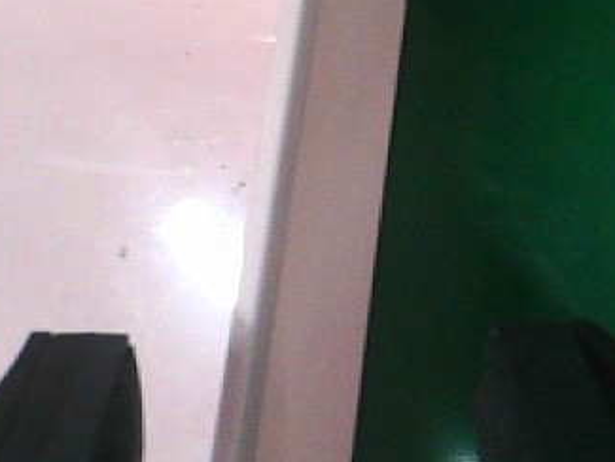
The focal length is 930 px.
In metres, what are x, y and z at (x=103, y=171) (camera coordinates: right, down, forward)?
(-0.056, -0.016, 0.257)

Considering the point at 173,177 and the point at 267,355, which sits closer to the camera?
the point at 267,355

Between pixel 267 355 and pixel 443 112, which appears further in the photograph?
pixel 443 112

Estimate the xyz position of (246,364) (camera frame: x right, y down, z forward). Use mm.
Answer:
(-9, 19, 139)

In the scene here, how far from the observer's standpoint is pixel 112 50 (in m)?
0.260

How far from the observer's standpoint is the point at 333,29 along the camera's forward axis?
16.6 cm

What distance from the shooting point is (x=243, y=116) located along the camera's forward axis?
0.249 metres

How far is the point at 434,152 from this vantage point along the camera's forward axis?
244mm

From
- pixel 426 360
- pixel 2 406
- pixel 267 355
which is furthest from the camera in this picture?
pixel 426 360

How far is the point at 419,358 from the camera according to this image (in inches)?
9.43

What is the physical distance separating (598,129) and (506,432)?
149 millimetres

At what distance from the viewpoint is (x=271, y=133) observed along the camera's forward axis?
141 millimetres

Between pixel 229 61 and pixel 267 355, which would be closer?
pixel 267 355

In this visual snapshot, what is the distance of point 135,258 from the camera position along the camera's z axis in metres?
0.252

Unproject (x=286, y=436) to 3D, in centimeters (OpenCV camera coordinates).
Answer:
(-0.4, 3.5, 16.6)

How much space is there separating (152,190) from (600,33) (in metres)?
0.124

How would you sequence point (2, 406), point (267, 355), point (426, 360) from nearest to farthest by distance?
point (2, 406) → point (267, 355) → point (426, 360)

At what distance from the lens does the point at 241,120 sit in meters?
0.249

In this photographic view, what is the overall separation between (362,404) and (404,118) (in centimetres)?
7.4

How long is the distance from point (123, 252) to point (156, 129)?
0.034 metres

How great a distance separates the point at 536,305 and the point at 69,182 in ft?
0.421

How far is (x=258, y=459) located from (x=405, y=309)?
0.329 feet

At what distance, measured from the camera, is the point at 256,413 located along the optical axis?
0.471ft
